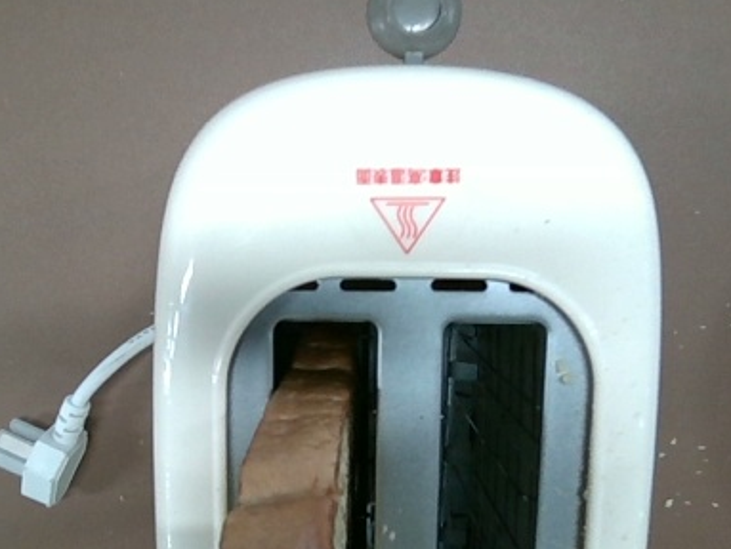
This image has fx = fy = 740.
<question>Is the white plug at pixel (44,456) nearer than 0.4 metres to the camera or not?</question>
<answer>yep</answer>
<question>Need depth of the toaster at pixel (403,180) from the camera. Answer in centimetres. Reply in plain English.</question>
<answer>Along the camera's viewing axis, the toaster at pixel (403,180) is 17.3 centimetres out.</answer>
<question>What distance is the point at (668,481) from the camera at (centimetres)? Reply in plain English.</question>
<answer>In camera coordinates, the point at (668,481) has a depth of 35.2 centimetres.</answer>
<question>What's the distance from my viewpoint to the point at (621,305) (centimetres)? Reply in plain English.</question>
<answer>The distance between the lens and the point at (621,305) is 18.1 centimetres.</answer>
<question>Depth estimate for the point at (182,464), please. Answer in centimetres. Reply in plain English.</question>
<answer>The point at (182,464) has a depth from the camera of 17.9 centimetres.</answer>
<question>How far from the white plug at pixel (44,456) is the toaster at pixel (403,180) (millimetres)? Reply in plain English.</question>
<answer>The white plug at pixel (44,456) lies at a distance from the toaster at pixel (403,180) of about 227 millimetres.</answer>
